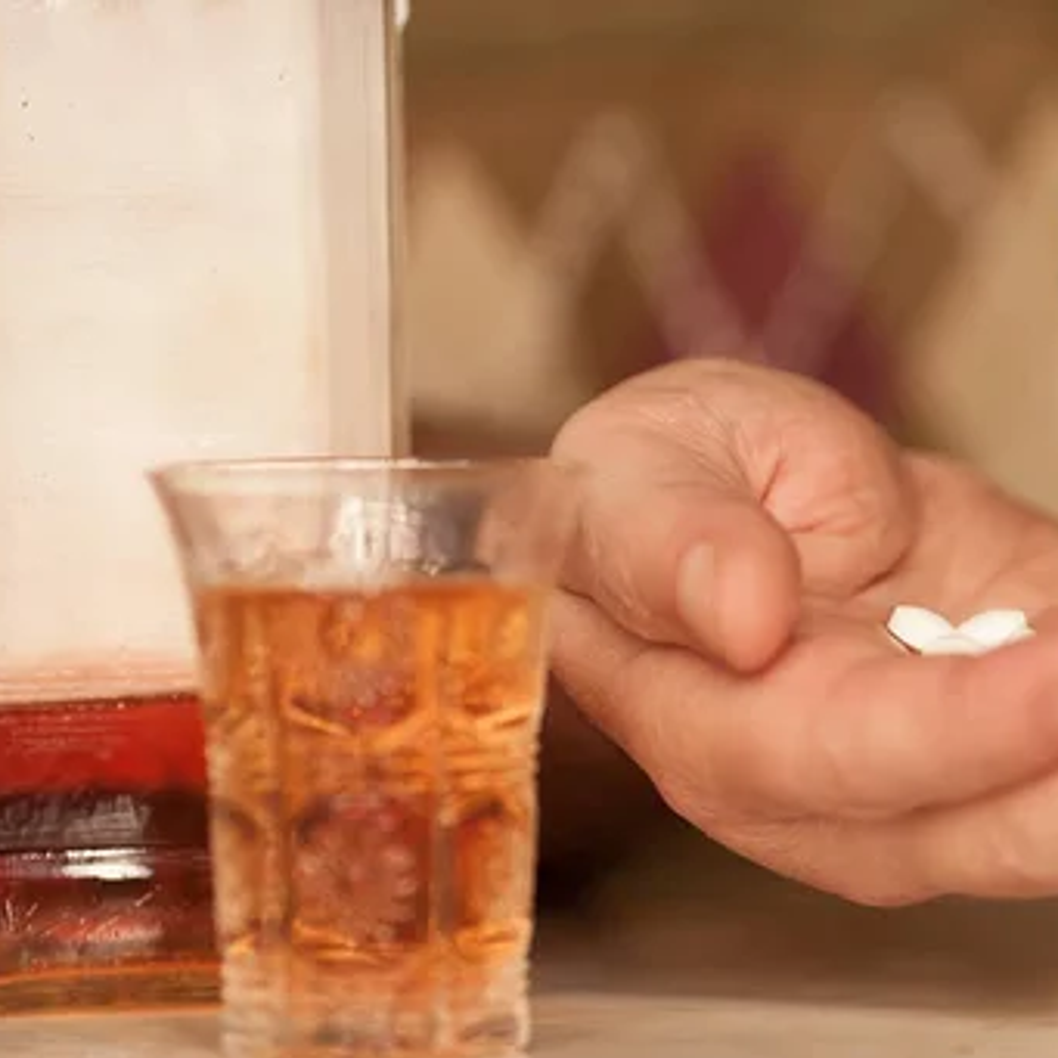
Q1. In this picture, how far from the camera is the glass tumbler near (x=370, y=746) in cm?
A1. 47.8 centimetres

